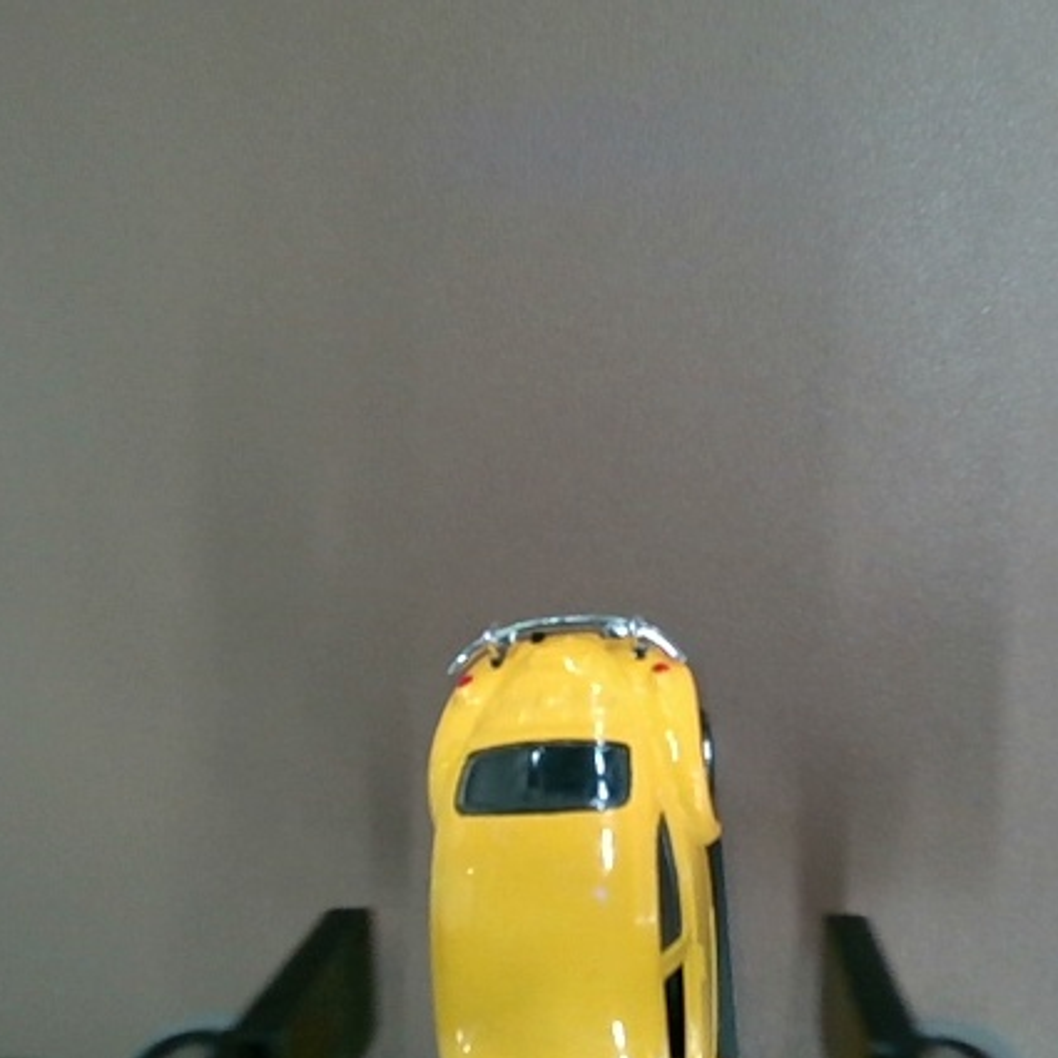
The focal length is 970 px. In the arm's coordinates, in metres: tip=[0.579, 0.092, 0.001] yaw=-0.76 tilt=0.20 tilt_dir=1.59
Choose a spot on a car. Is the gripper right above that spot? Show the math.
Car: pixel (576, 924)
Going straight down, the gripper lands at: (604, 952)
Error right in the picture ≈ 0.005 m, after correcting for the viewing angle (in raw pixels, the point is left of the landing spot)
Error up in the picture ≈ 0.018 m
Picture right, in the arm's axes = (cos(yaw), sin(yaw)) = (cos(-0.76), sin(-0.76)) = (0.725, -0.689)
Picture up, in the arm's axes = (-sin(yaw), cos(yaw)) = (0.689, 0.725)
Move = error right · picture right + error up · picture up = 0.005 · (0.725, -0.689) + 0.018 · (0.689, 0.725) = (0.016, 0.010) m
Target = tip + move = (0.579, 0.092) + (0.016, 0.010) = (0.595, 0.102) m
Length of the move = √(0.016² + 0.010²) = 0.019 m
Lined up (within 0.02 m)? 0.019 < 0.02, so yes
